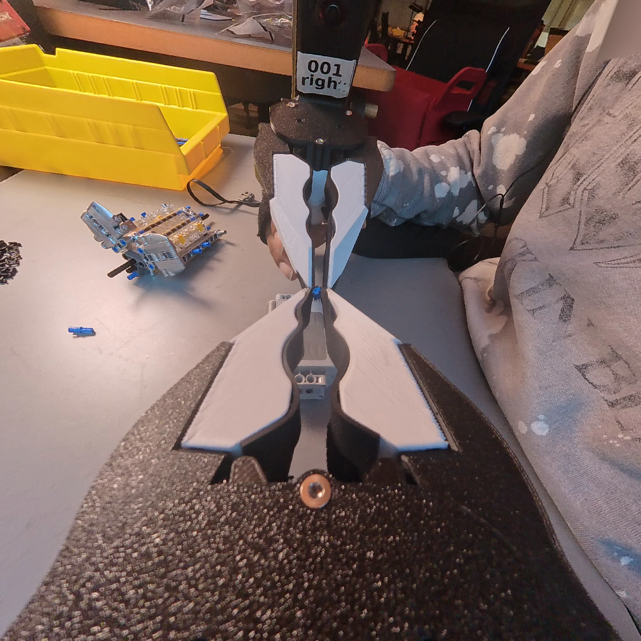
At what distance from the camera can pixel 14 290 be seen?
0.238 m

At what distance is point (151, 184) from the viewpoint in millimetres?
378

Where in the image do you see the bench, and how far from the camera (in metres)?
[104, 381], 0.196 metres

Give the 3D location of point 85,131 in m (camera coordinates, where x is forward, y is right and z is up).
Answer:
(0.324, -0.282, 0.228)

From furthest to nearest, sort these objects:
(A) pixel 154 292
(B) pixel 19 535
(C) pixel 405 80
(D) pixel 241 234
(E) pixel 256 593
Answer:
1. (C) pixel 405 80
2. (D) pixel 241 234
3. (A) pixel 154 292
4. (B) pixel 19 535
5. (E) pixel 256 593

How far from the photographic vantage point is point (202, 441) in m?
0.065

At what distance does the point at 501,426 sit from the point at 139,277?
35.1cm

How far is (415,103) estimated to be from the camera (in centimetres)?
81.4

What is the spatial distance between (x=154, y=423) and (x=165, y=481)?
0.017m

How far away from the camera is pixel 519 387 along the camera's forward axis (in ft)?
0.633

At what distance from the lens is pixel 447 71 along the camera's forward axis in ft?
3.328

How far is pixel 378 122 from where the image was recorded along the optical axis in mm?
899

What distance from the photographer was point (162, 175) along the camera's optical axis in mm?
364

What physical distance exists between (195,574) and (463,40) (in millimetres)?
1508

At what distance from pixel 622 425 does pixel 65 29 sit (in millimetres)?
852

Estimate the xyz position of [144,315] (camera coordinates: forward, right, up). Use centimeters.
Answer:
(23.8, -15.5, 0.4)

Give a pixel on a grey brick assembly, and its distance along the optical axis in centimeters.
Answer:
[152,239], 23.2 centimeters

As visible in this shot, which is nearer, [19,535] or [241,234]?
[19,535]

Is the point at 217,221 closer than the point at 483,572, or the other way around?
the point at 483,572
